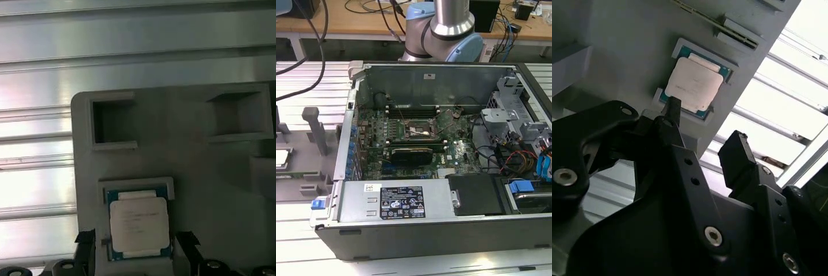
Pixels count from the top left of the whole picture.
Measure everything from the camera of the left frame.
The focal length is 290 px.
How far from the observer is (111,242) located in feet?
0.720

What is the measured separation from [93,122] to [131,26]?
0.320 feet

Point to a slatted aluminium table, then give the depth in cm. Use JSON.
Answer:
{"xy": [103, 46], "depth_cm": 23.7}

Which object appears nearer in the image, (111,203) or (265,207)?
(111,203)

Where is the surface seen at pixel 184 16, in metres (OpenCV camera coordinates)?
(0.038, -0.102, 0.244)

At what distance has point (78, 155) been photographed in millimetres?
229

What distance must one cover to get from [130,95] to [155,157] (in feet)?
0.199

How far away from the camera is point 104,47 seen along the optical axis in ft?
0.779

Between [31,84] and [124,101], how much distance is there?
0.083 meters

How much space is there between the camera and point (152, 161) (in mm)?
233

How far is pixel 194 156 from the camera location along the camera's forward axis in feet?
0.776

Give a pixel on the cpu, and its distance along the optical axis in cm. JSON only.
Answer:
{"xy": [138, 225], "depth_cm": 21.7}

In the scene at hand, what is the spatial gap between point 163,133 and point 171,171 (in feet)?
0.100

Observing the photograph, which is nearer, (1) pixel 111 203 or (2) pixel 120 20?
(1) pixel 111 203

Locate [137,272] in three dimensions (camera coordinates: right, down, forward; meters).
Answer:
(-0.001, 0.105, 0.231)

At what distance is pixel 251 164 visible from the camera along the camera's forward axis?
0.241 metres

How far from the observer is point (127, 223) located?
0.709ft

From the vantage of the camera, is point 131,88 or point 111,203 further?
point 131,88

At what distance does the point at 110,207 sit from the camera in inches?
8.50
